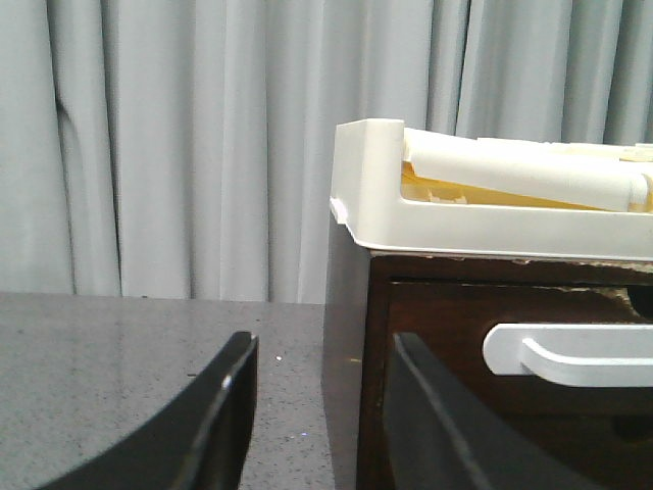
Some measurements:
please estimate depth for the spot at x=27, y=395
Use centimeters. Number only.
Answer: 53.0
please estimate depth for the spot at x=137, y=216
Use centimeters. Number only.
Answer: 81.0
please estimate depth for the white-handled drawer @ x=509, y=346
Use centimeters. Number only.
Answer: 28.7
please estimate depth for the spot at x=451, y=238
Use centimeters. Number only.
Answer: 28.9
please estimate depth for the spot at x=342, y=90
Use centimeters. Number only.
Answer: 80.9
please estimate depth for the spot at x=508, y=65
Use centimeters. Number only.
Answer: 81.5
